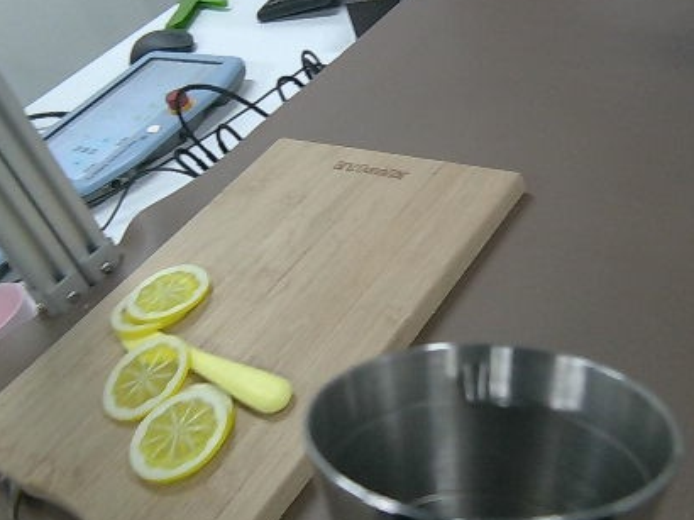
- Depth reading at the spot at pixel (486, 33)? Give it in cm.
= 74.9
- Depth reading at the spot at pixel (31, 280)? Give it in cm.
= 59.3
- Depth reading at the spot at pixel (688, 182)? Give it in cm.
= 49.7
